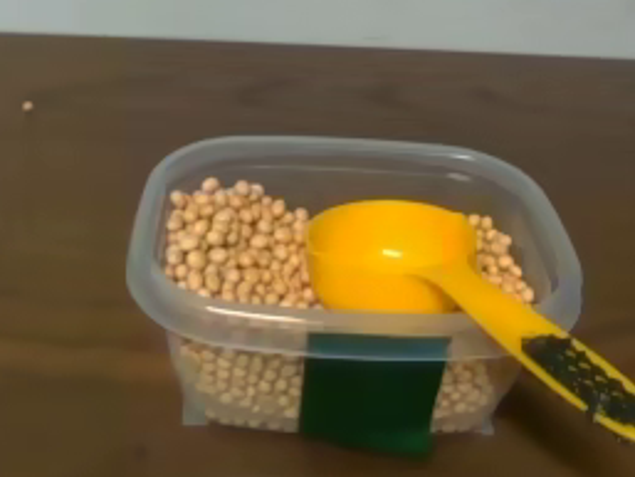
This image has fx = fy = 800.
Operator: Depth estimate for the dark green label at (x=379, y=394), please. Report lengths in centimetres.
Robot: 28.0 centimetres or so.
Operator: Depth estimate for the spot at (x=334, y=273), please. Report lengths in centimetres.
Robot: 29.7 centimetres or so.
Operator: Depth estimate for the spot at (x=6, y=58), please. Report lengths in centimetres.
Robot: 55.7 centimetres or so.
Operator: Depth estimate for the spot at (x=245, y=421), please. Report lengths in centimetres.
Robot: 30.1 centimetres or so.
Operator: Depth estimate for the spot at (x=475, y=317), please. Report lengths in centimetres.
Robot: 25.4 centimetres or so.
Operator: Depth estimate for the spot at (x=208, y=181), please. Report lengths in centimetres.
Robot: 32.3 centimetres or so.
